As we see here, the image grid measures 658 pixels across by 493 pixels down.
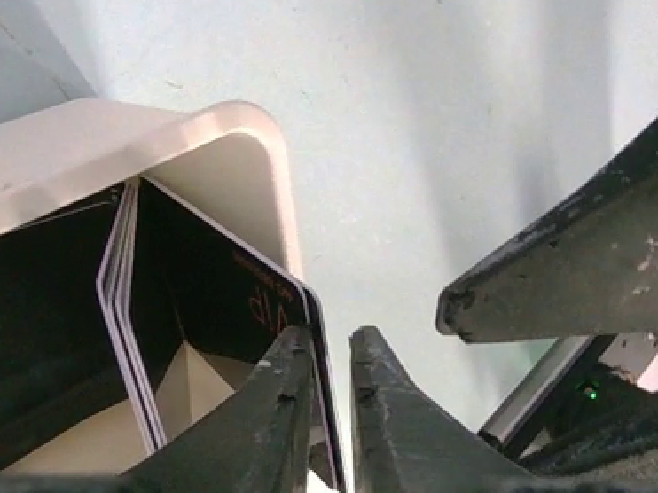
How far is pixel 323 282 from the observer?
0.289 m

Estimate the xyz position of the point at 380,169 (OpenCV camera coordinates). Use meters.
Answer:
(0.020, -0.029, 0.291)

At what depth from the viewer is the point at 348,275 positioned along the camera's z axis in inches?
11.71

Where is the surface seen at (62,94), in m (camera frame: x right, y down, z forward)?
(-0.069, -0.039, 0.197)

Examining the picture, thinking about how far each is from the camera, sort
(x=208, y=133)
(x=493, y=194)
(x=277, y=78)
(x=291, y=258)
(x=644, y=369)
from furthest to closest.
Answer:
(x=644, y=369) → (x=493, y=194) → (x=277, y=78) → (x=291, y=258) → (x=208, y=133)

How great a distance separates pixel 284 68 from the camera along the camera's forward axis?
244mm

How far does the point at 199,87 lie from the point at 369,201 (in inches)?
3.60

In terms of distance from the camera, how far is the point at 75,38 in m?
0.195

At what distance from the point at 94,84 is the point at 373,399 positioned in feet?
0.448

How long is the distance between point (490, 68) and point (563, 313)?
0.588 feet

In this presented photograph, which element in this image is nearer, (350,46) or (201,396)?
(201,396)

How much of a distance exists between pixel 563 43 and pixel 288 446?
0.996ft

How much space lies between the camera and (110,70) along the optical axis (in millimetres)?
204

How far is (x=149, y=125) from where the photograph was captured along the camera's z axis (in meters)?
0.156

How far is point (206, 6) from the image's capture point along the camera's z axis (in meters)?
0.217

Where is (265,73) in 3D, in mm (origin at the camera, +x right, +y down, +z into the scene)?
(-20, -54, 239)

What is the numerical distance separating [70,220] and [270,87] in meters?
0.077

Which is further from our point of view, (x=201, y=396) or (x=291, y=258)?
(x=201, y=396)

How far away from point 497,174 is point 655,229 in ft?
0.653

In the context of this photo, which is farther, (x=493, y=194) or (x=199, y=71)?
(x=493, y=194)

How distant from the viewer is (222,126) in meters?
0.157

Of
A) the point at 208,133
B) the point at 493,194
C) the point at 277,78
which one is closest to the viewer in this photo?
the point at 208,133

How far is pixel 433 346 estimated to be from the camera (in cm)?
35.4
